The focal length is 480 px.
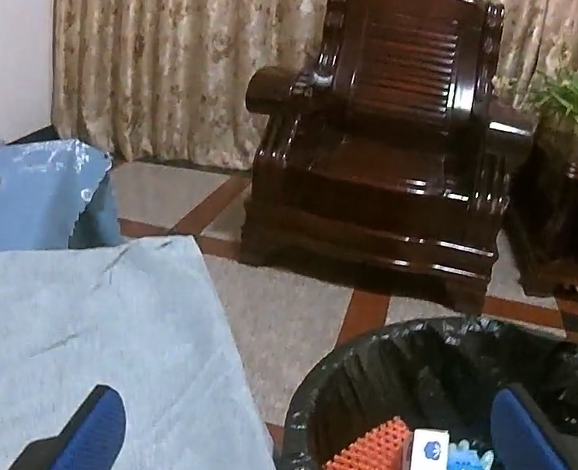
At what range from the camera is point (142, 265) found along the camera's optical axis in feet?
1.914

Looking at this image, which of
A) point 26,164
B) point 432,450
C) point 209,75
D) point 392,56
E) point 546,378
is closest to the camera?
point 432,450

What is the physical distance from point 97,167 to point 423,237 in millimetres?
916

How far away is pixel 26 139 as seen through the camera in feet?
7.491

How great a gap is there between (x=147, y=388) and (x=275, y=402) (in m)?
0.678

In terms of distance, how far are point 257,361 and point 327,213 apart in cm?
49.3

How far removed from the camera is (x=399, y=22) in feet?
5.623

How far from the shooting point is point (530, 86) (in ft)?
5.585

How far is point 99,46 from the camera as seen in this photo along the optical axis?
2240 mm

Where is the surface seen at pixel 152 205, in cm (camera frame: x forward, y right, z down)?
(193.1, -56.7, -12.5)

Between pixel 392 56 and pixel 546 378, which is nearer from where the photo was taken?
pixel 546 378

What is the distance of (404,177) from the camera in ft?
4.624

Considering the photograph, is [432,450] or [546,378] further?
[546,378]

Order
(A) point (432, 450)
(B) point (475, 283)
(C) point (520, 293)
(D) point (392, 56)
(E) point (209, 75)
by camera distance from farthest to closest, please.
(E) point (209, 75) > (D) point (392, 56) > (C) point (520, 293) > (B) point (475, 283) > (A) point (432, 450)

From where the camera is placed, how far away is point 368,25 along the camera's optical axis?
1740 millimetres

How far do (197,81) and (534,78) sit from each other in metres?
1.535

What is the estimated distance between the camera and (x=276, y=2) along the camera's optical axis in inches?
78.58

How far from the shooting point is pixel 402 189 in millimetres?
1322

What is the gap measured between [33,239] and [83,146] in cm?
50.6

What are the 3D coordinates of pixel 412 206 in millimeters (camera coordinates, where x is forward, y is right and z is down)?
(1333, 351, -83)

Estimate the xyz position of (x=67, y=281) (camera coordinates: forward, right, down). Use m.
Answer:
(0.547, -0.276, 0.054)

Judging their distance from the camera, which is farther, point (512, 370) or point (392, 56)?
point (392, 56)

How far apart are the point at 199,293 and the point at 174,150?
1.989m
